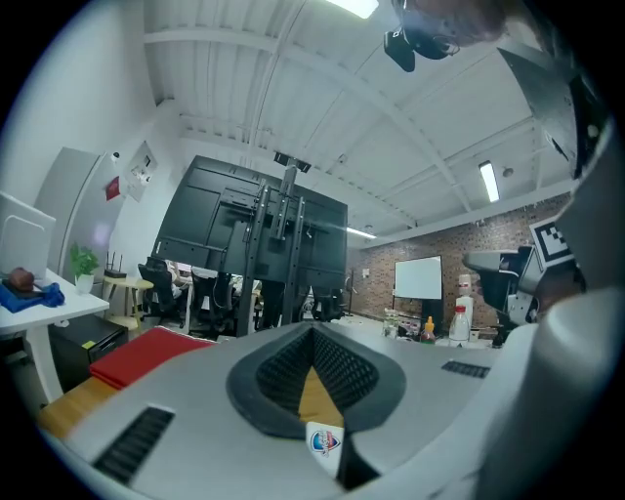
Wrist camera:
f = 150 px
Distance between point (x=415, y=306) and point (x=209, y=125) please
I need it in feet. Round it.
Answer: Approx. 18 feet
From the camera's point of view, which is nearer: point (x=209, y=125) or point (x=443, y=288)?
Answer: Point (x=209, y=125)
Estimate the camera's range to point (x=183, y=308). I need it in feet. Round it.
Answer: Approx. 7 feet
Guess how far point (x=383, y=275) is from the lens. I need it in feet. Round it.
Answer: Approx. 16 feet
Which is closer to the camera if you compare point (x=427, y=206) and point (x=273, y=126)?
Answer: Point (x=273, y=126)
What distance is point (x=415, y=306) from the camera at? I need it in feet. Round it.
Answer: Approx. 10 feet
